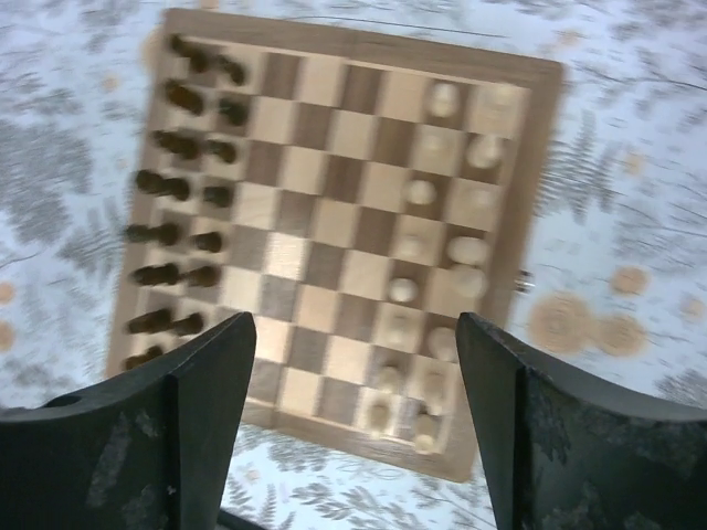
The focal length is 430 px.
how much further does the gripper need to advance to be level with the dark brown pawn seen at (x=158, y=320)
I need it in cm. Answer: 8.9
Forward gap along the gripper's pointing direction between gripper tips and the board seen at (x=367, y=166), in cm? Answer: 16.3
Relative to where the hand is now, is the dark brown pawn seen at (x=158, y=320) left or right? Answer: left
